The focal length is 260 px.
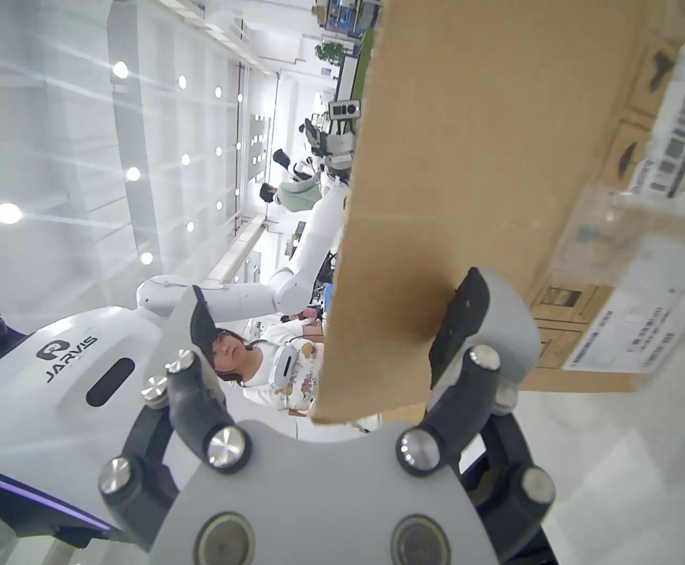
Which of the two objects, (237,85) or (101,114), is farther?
(237,85)

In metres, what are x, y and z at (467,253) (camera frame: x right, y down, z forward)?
(0.057, -0.008, 0.110)

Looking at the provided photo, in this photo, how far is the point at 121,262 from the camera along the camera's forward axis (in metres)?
4.07

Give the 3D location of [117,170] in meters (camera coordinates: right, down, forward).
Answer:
(-3.370, -1.556, 3.777)

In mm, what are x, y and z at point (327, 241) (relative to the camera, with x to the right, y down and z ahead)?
(-23, -76, 659)

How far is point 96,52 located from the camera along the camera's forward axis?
311.2cm

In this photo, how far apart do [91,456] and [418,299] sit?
37.9 centimetres

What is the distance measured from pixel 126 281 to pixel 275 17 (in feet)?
18.65

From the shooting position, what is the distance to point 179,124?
4.71 metres

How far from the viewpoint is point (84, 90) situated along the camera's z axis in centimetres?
309.7

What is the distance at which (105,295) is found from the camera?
3837 millimetres

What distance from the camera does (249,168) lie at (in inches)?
260.39

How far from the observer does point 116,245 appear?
394.3 centimetres

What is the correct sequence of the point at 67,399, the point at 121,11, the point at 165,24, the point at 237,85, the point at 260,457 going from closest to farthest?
the point at 260,457, the point at 67,399, the point at 121,11, the point at 165,24, the point at 237,85

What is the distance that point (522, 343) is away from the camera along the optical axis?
0.246 ft

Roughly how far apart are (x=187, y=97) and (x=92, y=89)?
6.151 ft

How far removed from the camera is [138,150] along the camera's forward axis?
403.4 cm

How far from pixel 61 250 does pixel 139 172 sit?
1702 mm

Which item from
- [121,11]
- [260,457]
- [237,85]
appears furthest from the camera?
[237,85]

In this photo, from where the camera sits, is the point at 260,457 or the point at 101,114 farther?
the point at 101,114

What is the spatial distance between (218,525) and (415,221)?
102mm

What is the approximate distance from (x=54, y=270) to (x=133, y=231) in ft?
4.26

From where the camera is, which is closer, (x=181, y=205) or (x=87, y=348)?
(x=87, y=348)
